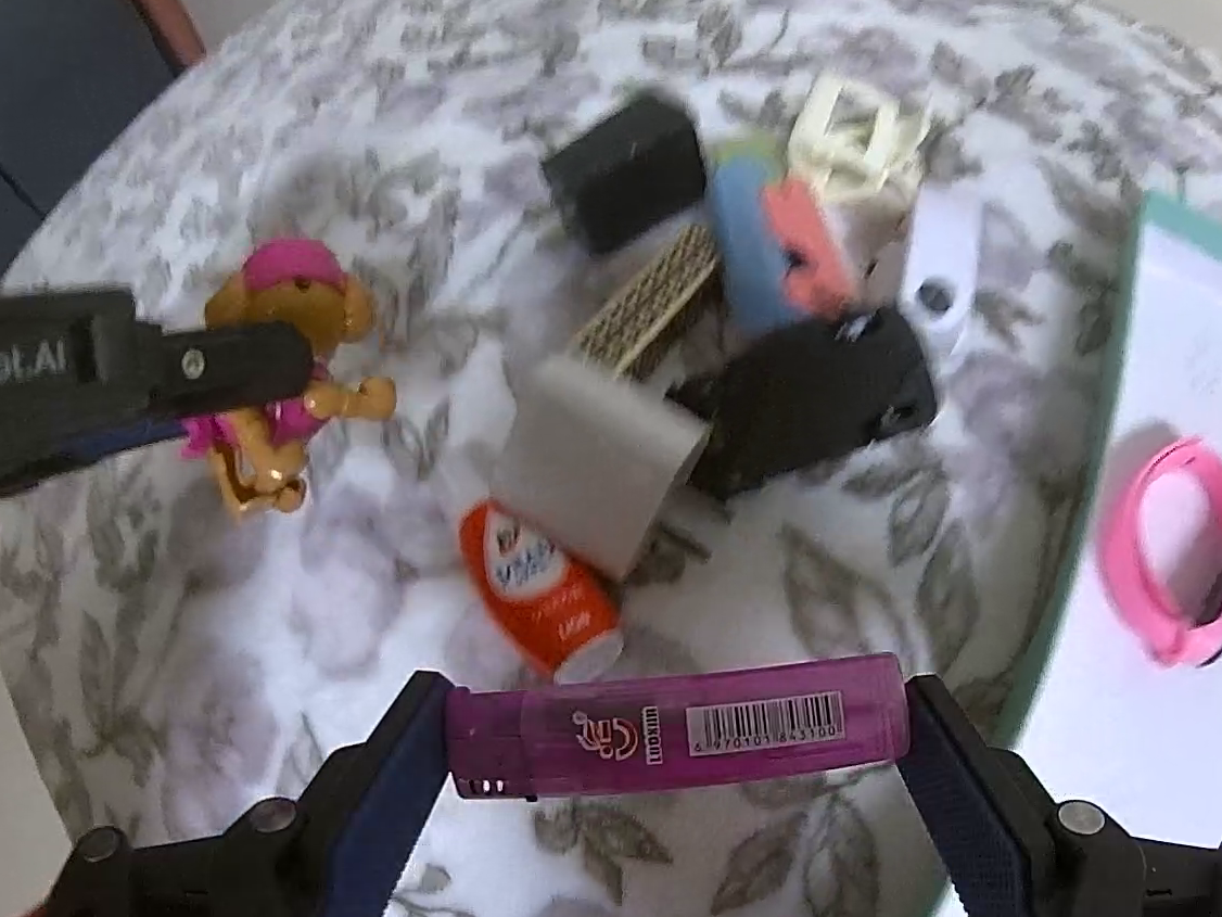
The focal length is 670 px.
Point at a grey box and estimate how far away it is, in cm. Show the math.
Location: (598, 468)
Edge pixels: (514, 414), (665, 503)
Span in pixels = √((665 - 514)² + (503 - 414)²) = 175 px
Real span ≈ 4.3 cm
Depth = focal length × real span / span in pixels = 670 × 4.3 / 175 = 16.5 cm
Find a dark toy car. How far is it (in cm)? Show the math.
Location: (815, 397)
Edge pixels: (775, 330), (824, 462)
Span in pixels = √((824 - 775)² + (462 - 330)²) = 141 px
Real span ≈ 3.6 cm
Depth = focal length × real span / span in pixels = 670 × 3.6 / 141 = 17.1 cm
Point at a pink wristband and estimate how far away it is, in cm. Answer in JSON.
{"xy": [1189, 549], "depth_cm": 14.9}
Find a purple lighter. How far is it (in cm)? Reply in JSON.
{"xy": [679, 739], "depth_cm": 10.2}
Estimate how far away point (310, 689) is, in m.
0.18
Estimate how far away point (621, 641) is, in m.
0.16
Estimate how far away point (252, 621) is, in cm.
19.0
